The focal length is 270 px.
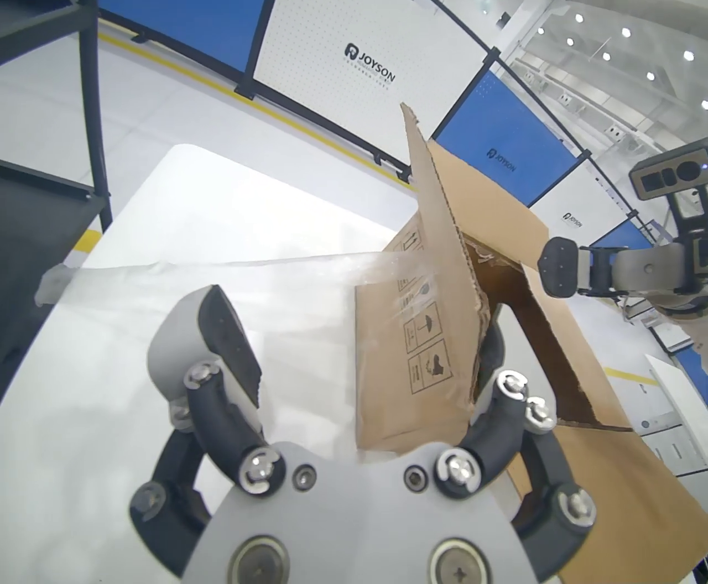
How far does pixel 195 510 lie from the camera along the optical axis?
6.7 cm

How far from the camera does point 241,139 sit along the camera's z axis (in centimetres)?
159.9

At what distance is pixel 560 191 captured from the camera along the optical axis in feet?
8.954

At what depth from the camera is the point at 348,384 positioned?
0.327m

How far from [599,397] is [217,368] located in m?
0.390

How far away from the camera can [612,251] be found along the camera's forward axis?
0.240 meters

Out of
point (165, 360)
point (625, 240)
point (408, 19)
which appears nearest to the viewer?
point (165, 360)

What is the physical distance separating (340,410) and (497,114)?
2711 mm

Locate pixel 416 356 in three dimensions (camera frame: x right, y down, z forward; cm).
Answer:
(5.2, 5.9, 24.4)

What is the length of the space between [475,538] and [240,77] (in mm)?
2585

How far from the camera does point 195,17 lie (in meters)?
1.548

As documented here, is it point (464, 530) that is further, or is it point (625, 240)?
point (625, 240)

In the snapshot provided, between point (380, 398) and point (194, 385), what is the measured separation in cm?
22.7

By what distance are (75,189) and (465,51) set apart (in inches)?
95.05

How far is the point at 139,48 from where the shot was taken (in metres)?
1.577

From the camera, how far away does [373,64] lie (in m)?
1.844

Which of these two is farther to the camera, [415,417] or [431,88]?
[431,88]

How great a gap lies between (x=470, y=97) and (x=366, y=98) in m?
0.826

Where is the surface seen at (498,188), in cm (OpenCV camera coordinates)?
(21.6, -16.4, 41.1)

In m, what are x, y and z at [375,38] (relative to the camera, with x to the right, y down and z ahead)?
(0.097, -1.747, 1.727)

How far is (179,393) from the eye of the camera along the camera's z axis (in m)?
0.079

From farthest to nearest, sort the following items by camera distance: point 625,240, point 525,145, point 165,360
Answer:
1. point 625,240
2. point 525,145
3. point 165,360

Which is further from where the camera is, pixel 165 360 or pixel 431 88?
pixel 431 88
